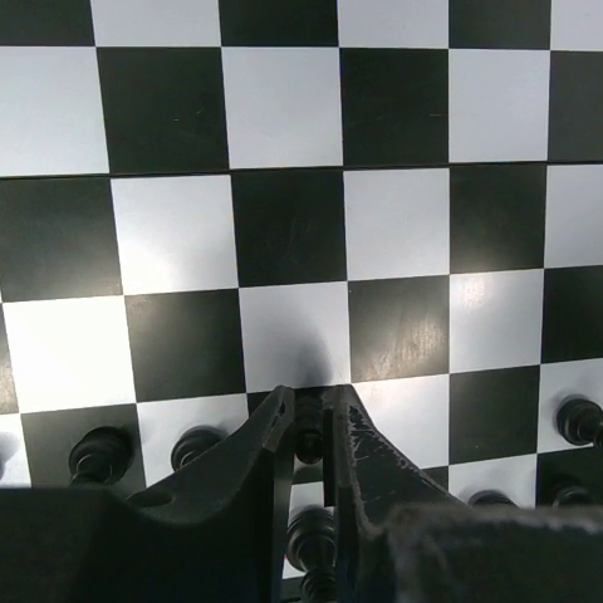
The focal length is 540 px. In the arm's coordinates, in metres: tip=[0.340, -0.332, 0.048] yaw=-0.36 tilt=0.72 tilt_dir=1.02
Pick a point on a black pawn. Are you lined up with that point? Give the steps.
Black pawn: at (579, 417)
Spot straight below the gripper: (312, 383)
Gap right in the image: about 0.088 m
Gap up in the image: about -0.015 m
Image right, in the arm's axes = (cos(yaw), sin(yaw)) = (cos(-0.36), sin(-0.36)) = (0.936, -0.352)
Image up, in the arm's axes = (-sin(yaw), cos(yaw)) = (0.352, 0.936)
Move = gap right * image right + gap up * image up = 0.088 * (0.936, -0.352) + (-0.015) * (0.352, 0.936) = (0.077, -0.045) m
New position = tip + move = (0.340, -0.332) + (0.077, -0.045) = (0.417, -0.377) m
Distance to move = sqrt(0.077^2 + (-0.045)^2) = 0.089 m
Lined up (within 0.02 m)? 0.089 >= 0.02, so no
